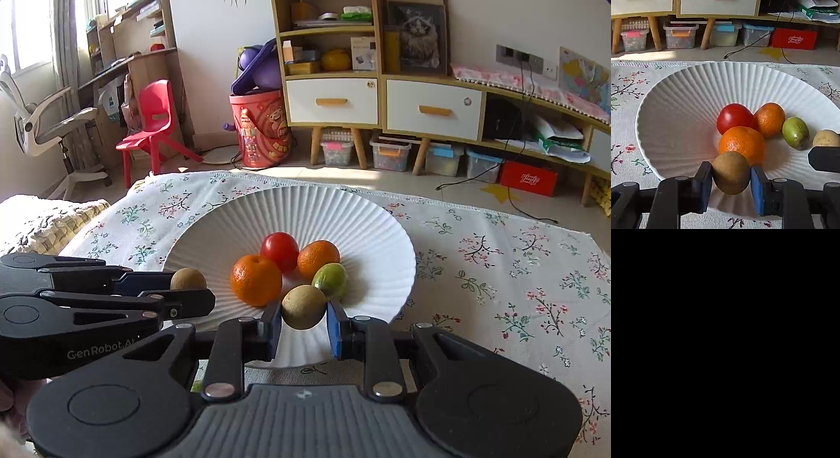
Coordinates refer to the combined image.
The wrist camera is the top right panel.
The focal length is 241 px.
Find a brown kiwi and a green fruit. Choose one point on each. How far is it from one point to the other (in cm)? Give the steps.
Brown kiwi: at (731, 173), depth: about 13.8 cm
Green fruit: at (795, 132), depth: about 21.4 cm
Offset across the image: about 6.1 cm
Depth offset = 21.4 - 13.8 = 7.6 cm
Distance = sqrt(offset across the image^2 + depth offset^2) = sqrt(6.1^2 + 7.6^2) = 9.7 cm
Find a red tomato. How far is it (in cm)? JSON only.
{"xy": [735, 117], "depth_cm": 21.9}
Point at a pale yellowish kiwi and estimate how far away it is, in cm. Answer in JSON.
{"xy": [827, 138], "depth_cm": 16.8}
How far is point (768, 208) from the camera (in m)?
0.10
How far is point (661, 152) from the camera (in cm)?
17.6
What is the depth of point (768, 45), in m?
1.25
